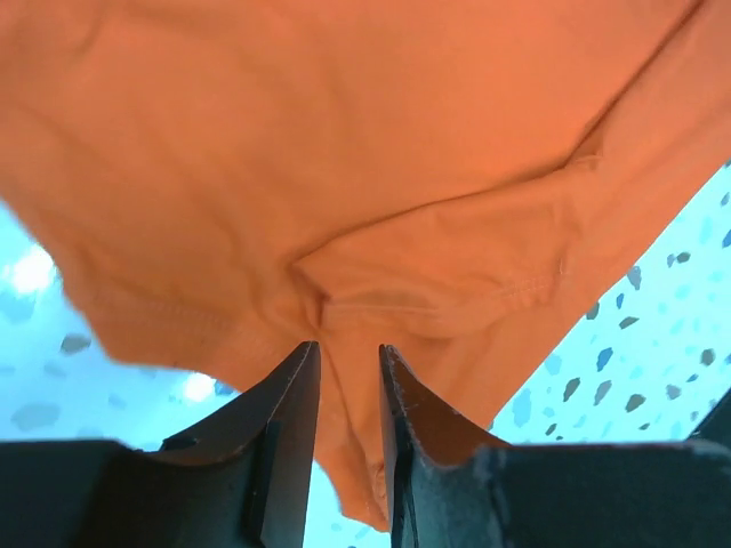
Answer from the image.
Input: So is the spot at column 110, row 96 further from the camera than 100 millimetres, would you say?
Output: yes
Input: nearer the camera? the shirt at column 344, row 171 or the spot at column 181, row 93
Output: the spot at column 181, row 93
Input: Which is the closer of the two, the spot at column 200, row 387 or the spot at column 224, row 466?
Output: the spot at column 224, row 466
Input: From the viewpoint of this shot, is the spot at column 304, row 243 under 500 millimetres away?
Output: yes
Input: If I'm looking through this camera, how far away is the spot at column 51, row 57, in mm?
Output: 163 millimetres
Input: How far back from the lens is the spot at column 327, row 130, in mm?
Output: 205 millimetres
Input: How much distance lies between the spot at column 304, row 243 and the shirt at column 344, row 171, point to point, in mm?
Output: 39 millimetres
